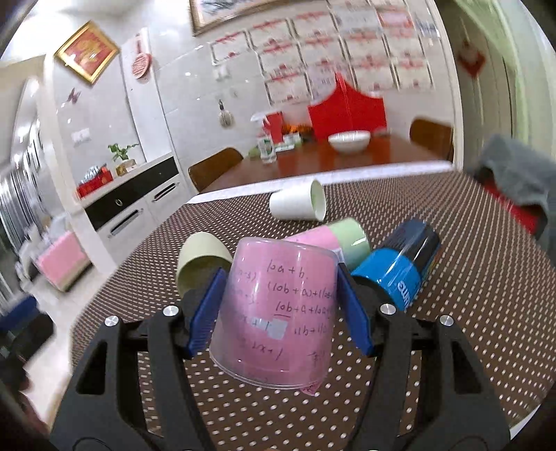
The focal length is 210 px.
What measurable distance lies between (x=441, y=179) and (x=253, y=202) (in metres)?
0.472

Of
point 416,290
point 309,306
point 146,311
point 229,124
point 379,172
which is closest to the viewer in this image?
point 309,306

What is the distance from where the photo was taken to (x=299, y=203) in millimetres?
365

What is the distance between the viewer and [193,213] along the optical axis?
575 millimetres

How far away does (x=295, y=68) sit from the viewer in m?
1.098

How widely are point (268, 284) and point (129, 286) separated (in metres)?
0.382

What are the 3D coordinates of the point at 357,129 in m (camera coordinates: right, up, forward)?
(0.419, 0.459, 1.034)

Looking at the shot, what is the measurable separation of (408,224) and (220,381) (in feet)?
0.843

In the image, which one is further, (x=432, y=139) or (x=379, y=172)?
(x=432, y=139)

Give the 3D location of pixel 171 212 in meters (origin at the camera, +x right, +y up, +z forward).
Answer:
(-0.809, 0.015, 1.461)

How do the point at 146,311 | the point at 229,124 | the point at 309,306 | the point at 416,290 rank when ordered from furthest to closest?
1. the point at 229,124
2. the point at 146,311
3. the point at 416,290
4. the point at 309,306

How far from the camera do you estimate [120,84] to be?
1.215m

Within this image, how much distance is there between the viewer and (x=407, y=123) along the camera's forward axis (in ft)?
3.612

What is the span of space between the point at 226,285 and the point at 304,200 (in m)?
0.270

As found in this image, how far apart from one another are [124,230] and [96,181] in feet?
1.173

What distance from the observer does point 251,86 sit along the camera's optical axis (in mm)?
1206

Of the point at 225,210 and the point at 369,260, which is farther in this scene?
the point at 225,210

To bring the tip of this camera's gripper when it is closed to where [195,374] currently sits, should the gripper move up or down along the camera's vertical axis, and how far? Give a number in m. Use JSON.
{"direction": "down", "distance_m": 0.132}

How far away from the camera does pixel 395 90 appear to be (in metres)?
1.019

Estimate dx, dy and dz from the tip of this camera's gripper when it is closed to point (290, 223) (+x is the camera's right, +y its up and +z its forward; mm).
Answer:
(20, 20, 271)

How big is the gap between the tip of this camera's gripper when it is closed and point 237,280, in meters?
0.038

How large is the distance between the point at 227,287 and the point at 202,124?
1562 millimetres

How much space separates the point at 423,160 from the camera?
1.737 ft

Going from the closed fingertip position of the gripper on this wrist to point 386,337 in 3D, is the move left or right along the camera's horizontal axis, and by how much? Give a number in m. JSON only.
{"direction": "right", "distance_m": 0.037}

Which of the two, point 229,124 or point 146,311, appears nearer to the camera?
point 146,311

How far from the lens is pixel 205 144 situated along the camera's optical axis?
1.471 m

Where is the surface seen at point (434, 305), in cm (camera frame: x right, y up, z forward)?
(16.6, -9.8, 16.9)
